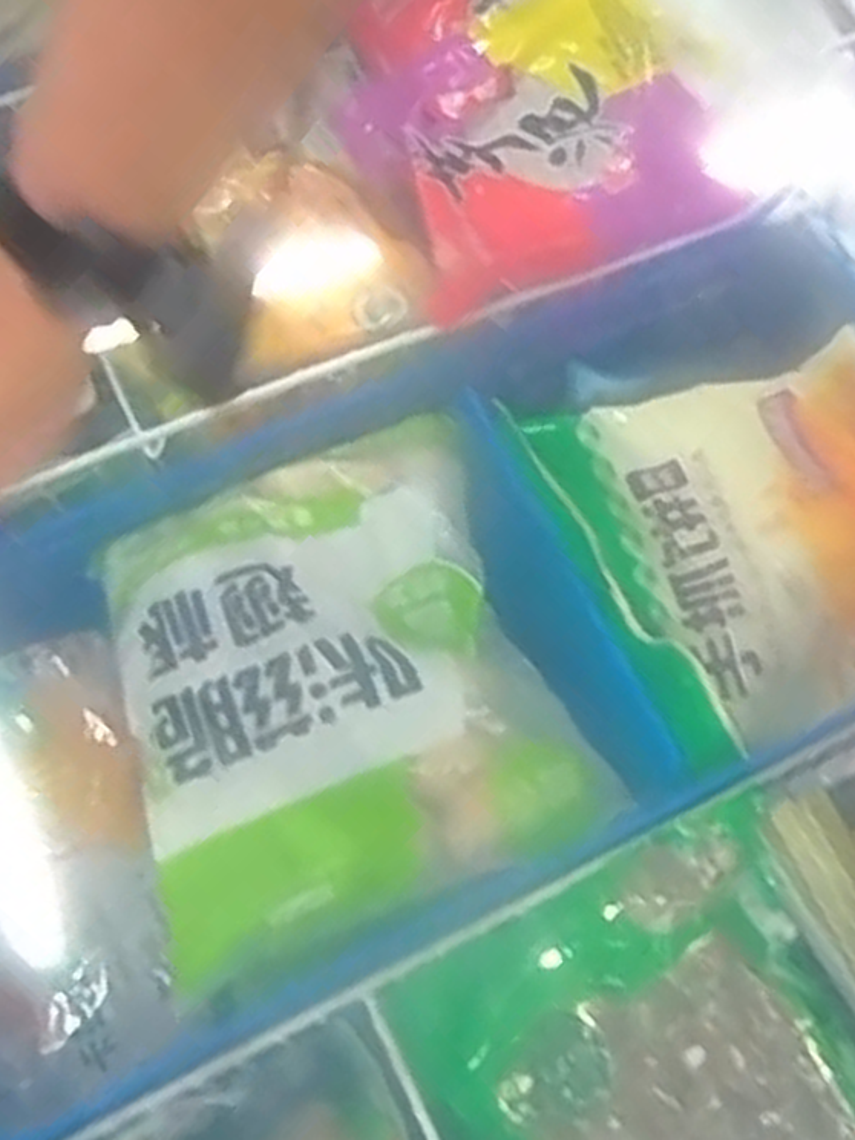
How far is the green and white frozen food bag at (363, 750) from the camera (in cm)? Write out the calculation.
Edge pixels: (173, 984), (623, 786)
Physical size ≈ 24.0 cm
Size in the image = √((623 − 173)² + (984 − 786)²) = 492 px
Focal length ≈ 1210 px
Depth = focal length × physical size / size in the image = 1210 × 24.0 / 492 = 59.0 cm
